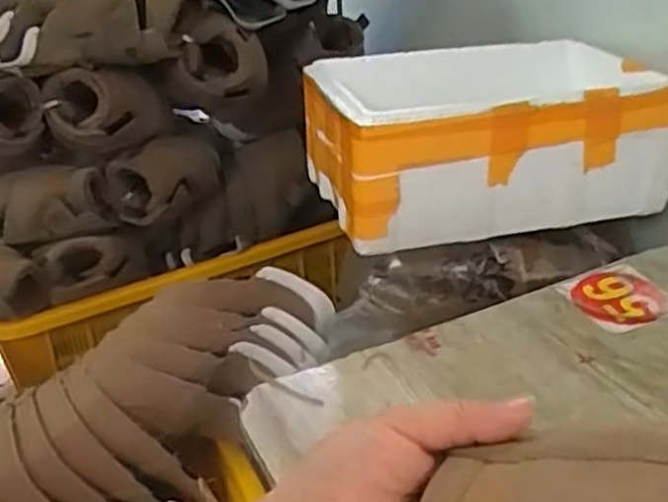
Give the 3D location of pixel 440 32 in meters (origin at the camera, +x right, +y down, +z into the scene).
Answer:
(0.195, -0.399, 1.418)

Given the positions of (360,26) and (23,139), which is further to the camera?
(360,26)

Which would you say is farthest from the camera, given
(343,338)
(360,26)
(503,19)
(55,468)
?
(503,19)

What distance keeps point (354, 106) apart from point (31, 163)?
2.045 ft

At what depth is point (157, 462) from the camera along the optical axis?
2.709ft

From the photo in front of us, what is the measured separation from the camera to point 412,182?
85.3 centimetres

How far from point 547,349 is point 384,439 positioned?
522 mm

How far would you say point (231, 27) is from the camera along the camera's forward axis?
3.557ft

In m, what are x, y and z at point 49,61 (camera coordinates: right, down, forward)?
(-0.376, -0.251, 1.025)

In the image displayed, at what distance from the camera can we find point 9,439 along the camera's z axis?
0.79 meters

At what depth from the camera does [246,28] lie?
1.10 m

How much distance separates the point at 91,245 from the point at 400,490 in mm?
934

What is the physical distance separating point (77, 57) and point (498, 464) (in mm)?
894

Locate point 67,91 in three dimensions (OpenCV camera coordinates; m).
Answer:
(-0.376, -0.225, 1.094)

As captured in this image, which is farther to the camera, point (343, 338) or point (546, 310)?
point (343, 338)

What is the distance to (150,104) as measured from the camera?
114.6 centimetres

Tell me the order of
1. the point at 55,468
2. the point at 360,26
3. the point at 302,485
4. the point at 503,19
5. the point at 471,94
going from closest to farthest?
1. the point at 302,485
2. the point at 55,468
3. the point at 471,94
4. the point at 360,26
5. the point at 503,19

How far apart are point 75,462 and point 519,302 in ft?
1.65

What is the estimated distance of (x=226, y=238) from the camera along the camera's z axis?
1.38 metres

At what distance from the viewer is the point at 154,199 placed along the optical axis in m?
1.18

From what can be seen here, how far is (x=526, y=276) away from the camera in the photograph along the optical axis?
936 mm

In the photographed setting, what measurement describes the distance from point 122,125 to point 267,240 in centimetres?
35.8

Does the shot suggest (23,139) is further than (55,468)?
Yes
